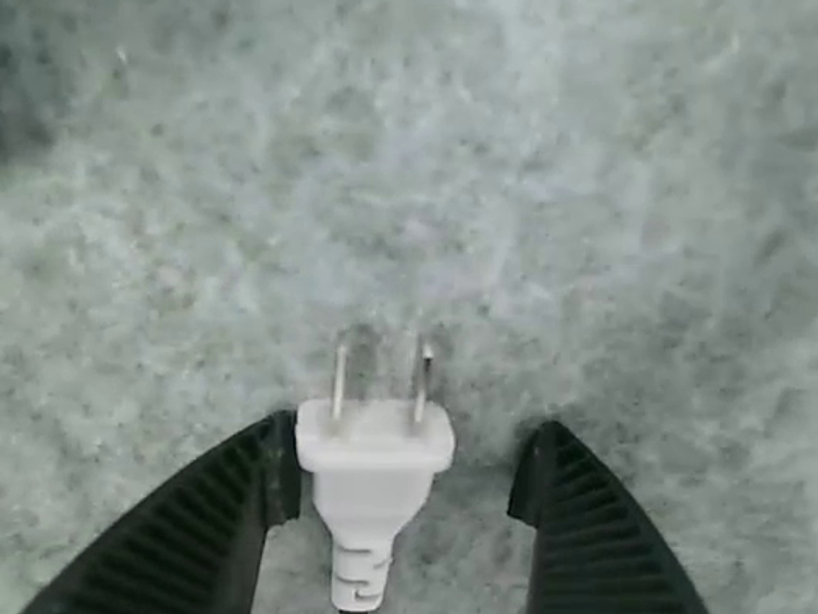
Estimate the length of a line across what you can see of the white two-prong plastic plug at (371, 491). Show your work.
Actual span ≈ 2.1 cm
Endpoints: (298, 455), (415, 513)
Apparent span = √((415 − 298)² + (513 − 455)²) = 131 px
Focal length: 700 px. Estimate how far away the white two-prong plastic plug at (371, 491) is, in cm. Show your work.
Depth = focal length × actual span / apparent span = 700 × 2.1 / 131 = 11.2 cm
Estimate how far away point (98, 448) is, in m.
0.117
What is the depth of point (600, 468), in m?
0.105
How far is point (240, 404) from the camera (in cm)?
11.5
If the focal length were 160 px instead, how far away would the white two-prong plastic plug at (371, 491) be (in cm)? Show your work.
Depth = focal length × actual span / apparent span = 160 × 2.1 / 131 = 2.6 cm
